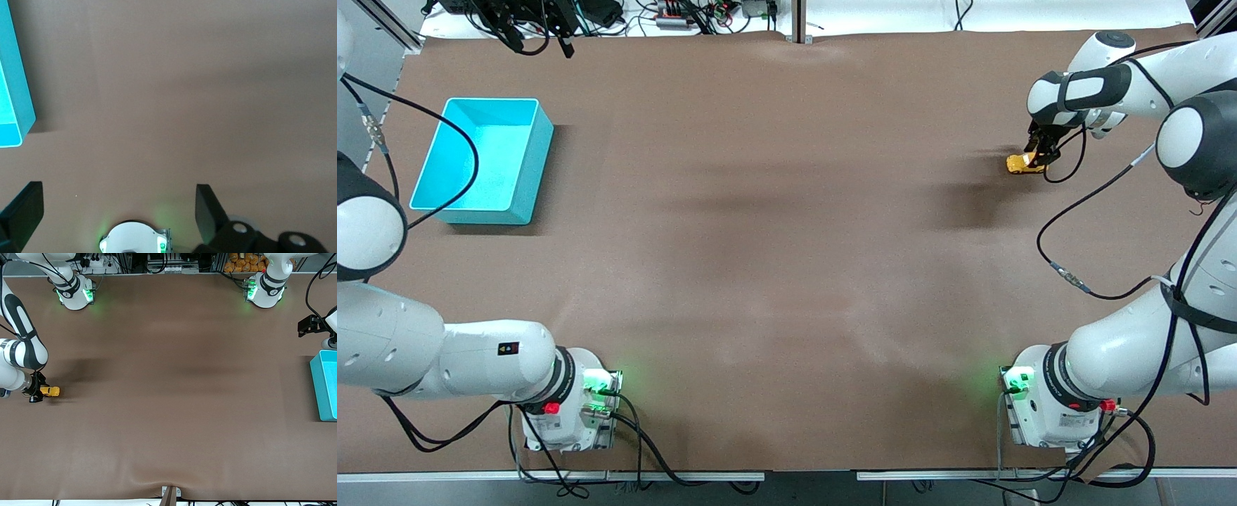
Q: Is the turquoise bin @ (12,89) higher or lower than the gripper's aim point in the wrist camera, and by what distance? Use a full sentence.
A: The TCP, moving up or down in the tool frame to center on the turquoise bin @ (12,89), needs to go 5.1 centimeters up.
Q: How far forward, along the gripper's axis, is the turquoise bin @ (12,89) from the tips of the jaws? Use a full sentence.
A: The gripper's remaining advance to be level with the turquoise bin @ (12,89) is 35.0 centimeters.
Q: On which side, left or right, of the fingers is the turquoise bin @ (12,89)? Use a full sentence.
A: The lateral correction needed for the turquoise bin @ (12,89) is to the left.
